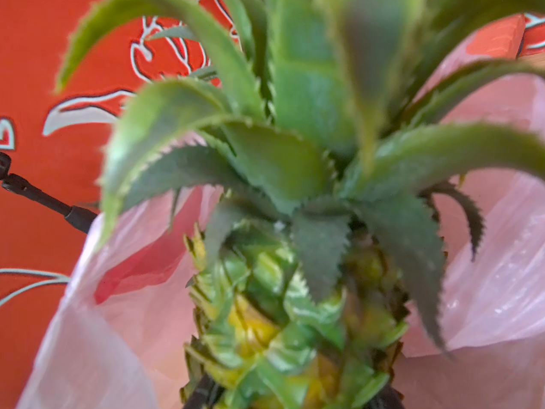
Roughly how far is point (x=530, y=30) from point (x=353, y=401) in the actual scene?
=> Around 52.5 cm.
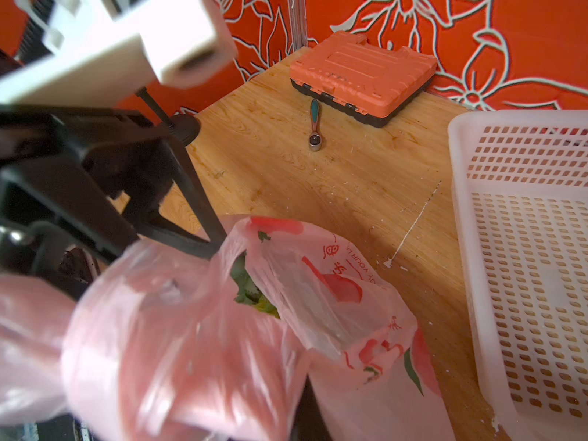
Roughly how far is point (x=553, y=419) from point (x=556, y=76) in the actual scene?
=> Around 46.0 cm.
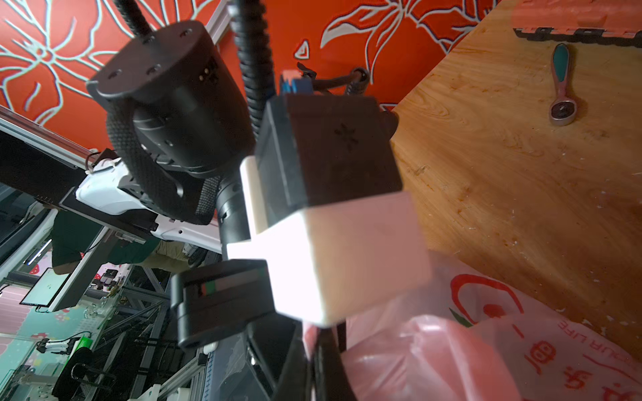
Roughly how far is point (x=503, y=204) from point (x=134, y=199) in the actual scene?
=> Around 52.8 cm.
